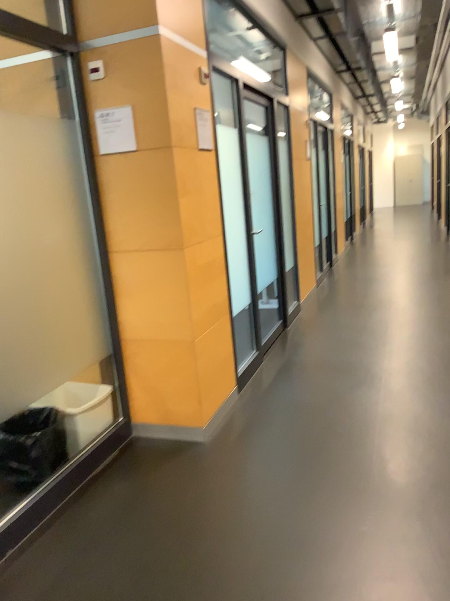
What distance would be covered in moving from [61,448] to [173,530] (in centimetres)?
77

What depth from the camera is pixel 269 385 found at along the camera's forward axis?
351 cm

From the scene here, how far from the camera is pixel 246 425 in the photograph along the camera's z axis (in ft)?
9.66

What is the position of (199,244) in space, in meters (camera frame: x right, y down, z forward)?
(-0.15, -0.30, 2.76)

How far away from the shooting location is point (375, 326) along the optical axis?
456cm

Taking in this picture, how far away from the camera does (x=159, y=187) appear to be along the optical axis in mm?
2490

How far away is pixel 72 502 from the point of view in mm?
2314

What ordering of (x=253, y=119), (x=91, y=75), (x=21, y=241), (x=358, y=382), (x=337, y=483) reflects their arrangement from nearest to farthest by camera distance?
(x=21, y=241) → (x=337, y=483) → (x=91, y=75) → (x=358, y=382) → (x=253, y=119)

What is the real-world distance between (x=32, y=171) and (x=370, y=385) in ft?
7.96

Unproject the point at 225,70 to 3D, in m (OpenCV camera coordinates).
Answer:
(-0.01, -1.48, 3.24)

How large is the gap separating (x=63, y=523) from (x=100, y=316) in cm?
107

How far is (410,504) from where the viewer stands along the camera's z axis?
2100mm

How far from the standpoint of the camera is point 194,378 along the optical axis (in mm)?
2719

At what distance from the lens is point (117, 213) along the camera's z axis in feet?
8.57

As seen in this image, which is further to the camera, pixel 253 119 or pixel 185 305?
pixel 253 119

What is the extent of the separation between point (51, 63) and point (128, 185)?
2.39 feet

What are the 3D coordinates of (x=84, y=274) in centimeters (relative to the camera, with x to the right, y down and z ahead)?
(-78, -13, 277)

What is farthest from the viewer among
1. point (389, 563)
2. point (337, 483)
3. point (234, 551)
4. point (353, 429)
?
point (353, 429)

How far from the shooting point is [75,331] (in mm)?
2688

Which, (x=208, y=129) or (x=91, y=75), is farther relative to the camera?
(x=208, y=129)

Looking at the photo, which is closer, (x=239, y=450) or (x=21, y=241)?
(x=21, y=241)

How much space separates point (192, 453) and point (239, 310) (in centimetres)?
113

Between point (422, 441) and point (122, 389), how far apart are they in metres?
1.65
